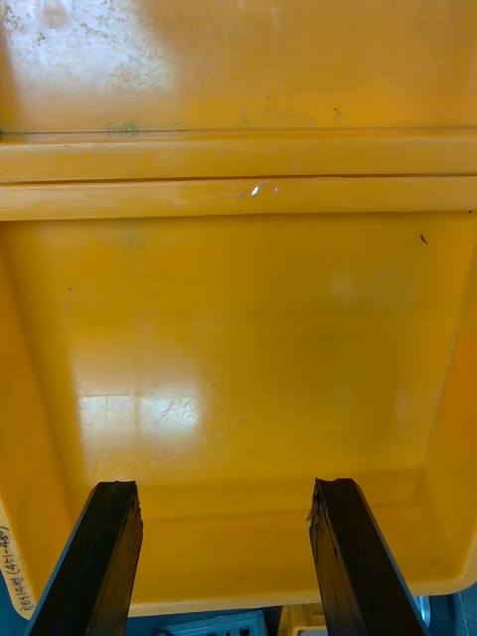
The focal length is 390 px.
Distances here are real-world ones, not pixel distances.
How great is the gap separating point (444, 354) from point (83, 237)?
10.31 inches

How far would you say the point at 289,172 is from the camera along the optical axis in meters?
0.167

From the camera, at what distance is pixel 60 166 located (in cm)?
16.2

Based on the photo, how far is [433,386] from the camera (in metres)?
0.295

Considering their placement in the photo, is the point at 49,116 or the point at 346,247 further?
the point at 346,247

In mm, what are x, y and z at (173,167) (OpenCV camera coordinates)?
(-23, -59, 164)

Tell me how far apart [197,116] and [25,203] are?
10.3cm

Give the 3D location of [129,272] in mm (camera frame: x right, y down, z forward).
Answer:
(-63, -22, 247)

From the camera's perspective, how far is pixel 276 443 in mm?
309

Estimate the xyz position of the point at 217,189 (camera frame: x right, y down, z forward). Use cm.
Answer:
(-0.5, -5.1, 16.8)

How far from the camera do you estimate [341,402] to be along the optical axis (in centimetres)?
29.7

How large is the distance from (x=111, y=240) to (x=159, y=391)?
0.113 metres

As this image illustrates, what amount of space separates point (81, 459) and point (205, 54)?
0.963ft

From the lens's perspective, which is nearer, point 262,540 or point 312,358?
point 312,358

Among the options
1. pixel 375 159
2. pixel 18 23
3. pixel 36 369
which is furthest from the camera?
pixel 36 369

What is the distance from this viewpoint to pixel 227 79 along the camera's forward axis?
207mm

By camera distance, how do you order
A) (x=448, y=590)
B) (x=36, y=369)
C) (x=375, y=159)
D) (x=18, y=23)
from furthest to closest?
(x=448, y=590) → (x=36, y=369) → (x=18, y=23) → (x=375, y=159)

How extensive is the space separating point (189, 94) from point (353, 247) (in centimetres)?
13.2

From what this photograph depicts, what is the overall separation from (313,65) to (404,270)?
13.6cm

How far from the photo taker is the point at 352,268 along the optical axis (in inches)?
9.97

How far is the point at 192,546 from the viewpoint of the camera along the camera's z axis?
0.324 m

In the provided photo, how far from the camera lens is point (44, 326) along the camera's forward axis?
0.850 feet

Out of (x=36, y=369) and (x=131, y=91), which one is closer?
(x=131, y=91)
